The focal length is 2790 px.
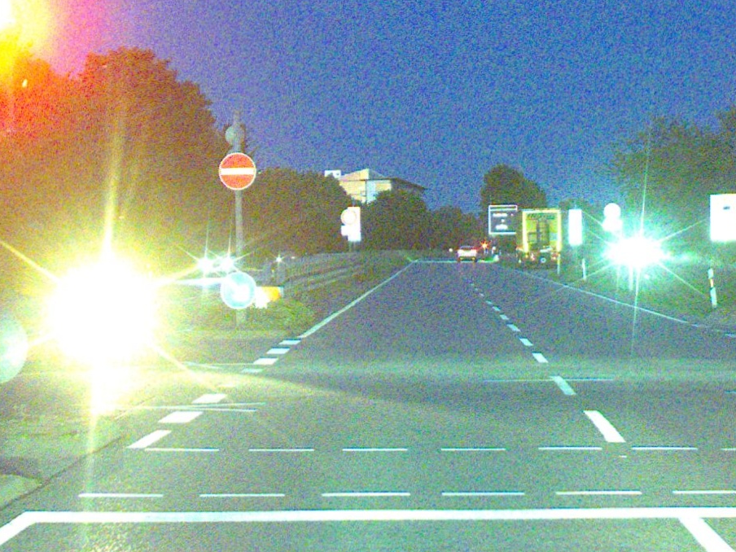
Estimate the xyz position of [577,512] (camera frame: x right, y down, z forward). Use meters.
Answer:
(1.17, 1.31, 15.48)

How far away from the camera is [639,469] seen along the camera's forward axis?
1825 cm

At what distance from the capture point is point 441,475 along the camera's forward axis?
59.0 ft

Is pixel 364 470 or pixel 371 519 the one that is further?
pixel 364 470

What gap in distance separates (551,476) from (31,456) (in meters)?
3.76

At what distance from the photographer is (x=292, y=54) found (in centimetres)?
4553

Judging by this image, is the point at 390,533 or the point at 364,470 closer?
the point at 390,533

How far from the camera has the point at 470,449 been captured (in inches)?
800

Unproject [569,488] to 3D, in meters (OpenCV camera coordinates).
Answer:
(1.23, 1.28, 16.99)

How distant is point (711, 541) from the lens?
13864mm

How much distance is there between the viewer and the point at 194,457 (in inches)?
771

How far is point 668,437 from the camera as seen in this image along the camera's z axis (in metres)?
21.5

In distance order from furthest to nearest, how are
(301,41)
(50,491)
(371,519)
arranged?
(301,41) > (50,491) > (371,519)

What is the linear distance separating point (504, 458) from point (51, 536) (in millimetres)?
5766

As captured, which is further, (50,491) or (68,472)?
(68,472)

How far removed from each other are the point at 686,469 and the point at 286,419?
5967mm

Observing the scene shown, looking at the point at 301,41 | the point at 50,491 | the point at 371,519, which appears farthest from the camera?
the point at 301,41

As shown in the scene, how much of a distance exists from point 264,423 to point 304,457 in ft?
12.9

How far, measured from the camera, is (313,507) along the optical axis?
15.8 meters

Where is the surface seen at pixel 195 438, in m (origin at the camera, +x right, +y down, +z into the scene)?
(-1.32, 1.24, 21.42)

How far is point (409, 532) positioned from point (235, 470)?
407 centimetres

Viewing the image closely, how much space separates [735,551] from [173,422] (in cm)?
1051

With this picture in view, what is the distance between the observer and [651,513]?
15362 millimetres
